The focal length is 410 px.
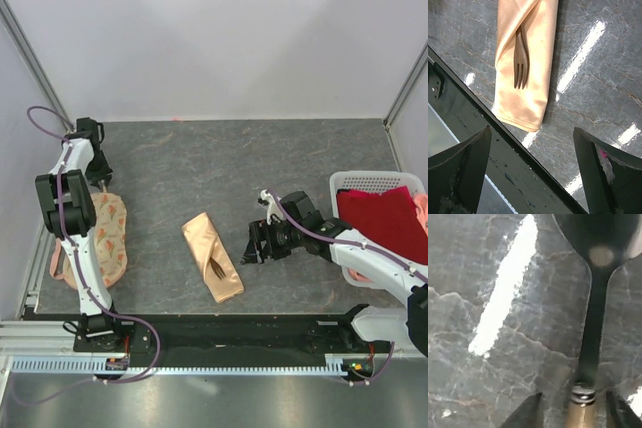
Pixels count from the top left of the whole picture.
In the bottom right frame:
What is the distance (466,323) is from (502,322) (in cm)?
1.2

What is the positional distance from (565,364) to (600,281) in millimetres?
34

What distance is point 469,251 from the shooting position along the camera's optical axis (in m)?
0.13

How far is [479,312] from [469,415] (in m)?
0.04

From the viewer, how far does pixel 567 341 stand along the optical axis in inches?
5.51

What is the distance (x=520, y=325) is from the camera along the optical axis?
0.14m

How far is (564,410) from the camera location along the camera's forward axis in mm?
153

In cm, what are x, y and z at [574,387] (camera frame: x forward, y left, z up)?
(14.2, -1.4, -2.3)

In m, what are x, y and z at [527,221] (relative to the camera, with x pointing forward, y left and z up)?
(0.125, 0.002, 0.029)

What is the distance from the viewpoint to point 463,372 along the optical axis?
0.500 ft

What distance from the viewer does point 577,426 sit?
0.14m

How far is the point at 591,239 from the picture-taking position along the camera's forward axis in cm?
11.5

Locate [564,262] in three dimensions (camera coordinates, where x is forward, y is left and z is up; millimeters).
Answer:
(129, -9, 18)

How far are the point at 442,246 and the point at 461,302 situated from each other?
1.9 cm

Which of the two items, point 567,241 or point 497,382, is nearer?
point 567,241

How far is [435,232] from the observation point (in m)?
0.13

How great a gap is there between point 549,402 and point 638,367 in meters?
0.04

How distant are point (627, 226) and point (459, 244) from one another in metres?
0.05

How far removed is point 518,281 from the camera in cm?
13.4
